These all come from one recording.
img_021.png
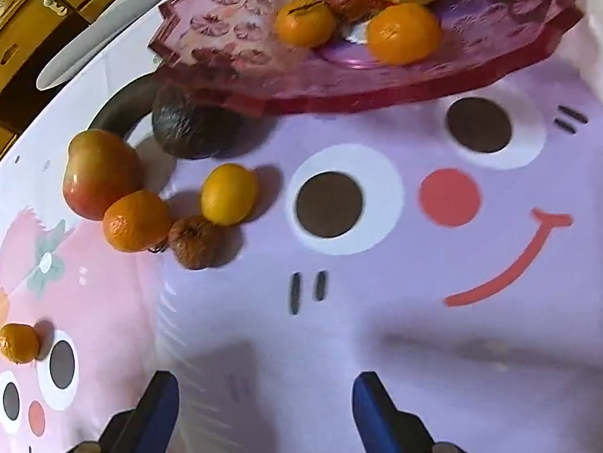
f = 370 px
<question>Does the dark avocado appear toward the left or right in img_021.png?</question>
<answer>left</answer>
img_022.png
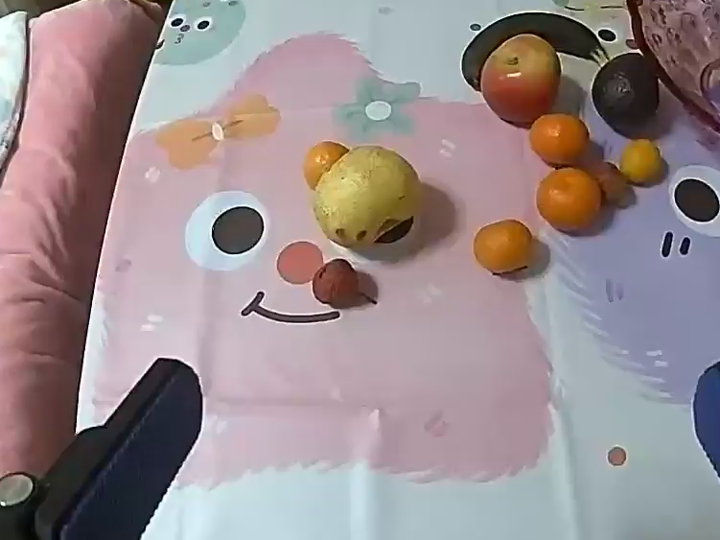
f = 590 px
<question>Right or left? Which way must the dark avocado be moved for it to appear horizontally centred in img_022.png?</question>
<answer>left</answer>
